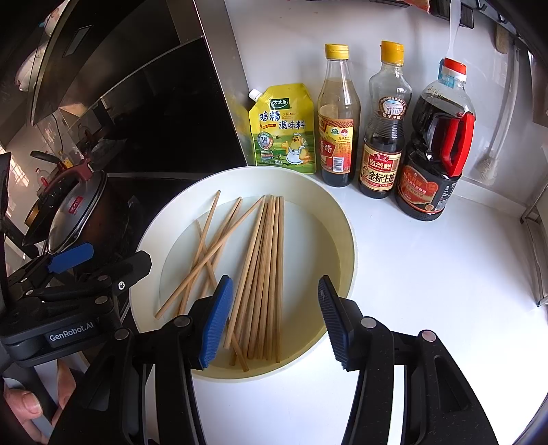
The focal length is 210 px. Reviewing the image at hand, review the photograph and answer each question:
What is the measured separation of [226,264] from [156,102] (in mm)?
351

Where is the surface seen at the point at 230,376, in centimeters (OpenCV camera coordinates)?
(-4.2, 13.5, 16.2)

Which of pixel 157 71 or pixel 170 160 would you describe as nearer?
pixel 157 71

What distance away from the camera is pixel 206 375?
159 millimetres

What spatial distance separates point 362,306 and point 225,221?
0.23 metres

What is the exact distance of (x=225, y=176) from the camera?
12.56 inches

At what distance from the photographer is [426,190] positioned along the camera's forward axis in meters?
0.25

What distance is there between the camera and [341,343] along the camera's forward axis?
68 mm

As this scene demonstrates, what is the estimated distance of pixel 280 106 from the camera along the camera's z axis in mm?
334

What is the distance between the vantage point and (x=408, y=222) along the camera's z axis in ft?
0.99

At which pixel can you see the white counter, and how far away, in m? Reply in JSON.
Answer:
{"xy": [428, 274], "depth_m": 0.245}

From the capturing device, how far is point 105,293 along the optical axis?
82 millimetres

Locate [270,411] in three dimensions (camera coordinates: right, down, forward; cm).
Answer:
(-0.6, 21.1, 18.3)

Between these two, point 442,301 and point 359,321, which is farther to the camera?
point 442,301

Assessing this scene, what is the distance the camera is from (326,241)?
0.28 m

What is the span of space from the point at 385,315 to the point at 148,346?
26.2 centimetres

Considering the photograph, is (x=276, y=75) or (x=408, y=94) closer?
(x=408, y=94)

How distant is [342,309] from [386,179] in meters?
0.29

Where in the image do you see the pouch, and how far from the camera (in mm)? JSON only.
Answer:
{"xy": [284, 130], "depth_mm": 359}
